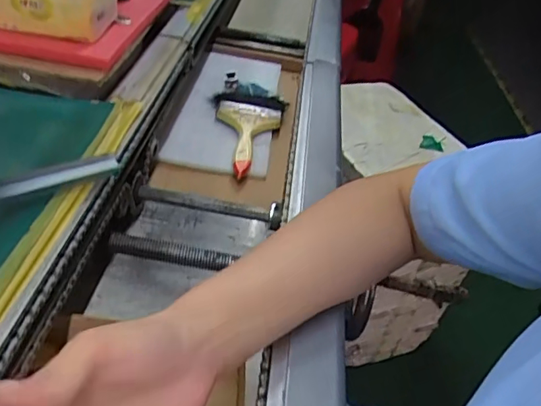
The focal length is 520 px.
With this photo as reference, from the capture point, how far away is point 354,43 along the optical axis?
2148mm

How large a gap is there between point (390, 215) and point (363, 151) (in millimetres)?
725

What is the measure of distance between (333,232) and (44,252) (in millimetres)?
213

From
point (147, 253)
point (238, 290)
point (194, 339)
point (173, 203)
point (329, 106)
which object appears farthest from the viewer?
point (329, 106)

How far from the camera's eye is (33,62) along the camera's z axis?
576 millimetres

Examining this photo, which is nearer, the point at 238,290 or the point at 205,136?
the point at 238,290

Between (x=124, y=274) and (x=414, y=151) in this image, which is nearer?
(x=124, y=274)

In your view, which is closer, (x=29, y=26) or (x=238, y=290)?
(x=238, y=290)

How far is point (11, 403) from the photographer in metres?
0.199

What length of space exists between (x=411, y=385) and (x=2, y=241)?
86.5cm

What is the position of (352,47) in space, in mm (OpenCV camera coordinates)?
(338, -643, 2161)

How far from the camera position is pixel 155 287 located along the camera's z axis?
509 millimetres

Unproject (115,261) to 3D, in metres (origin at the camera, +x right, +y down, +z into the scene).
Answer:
(-0.159, 0.060, 0.524)

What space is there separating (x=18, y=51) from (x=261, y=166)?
1.074 feet

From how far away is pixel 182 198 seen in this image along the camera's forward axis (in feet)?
1.895

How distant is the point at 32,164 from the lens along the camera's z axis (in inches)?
21.10

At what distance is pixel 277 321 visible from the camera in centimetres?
32.3

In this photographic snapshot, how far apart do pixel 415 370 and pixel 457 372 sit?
0.083 m

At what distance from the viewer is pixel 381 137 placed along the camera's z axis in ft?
3.677

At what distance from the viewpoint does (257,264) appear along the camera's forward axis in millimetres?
326

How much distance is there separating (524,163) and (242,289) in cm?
17.7

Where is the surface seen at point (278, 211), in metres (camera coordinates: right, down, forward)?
(0.009, 0.009, 0.571)

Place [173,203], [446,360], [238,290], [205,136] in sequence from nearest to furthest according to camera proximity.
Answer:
1. [238,290]
2. [173,203]
3. [205,136]
4. [446,360]
